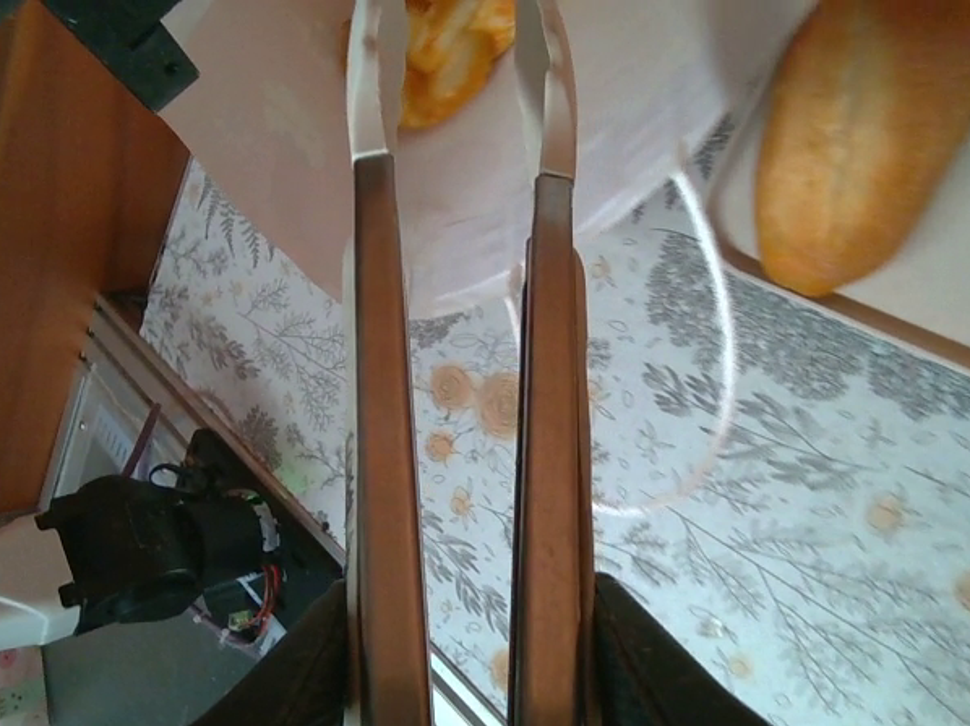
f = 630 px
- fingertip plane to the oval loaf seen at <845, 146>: 6.8 inches
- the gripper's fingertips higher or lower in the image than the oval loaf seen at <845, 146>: Lower
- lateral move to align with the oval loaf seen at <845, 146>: Right by 5.5 inches
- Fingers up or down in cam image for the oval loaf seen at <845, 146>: Up
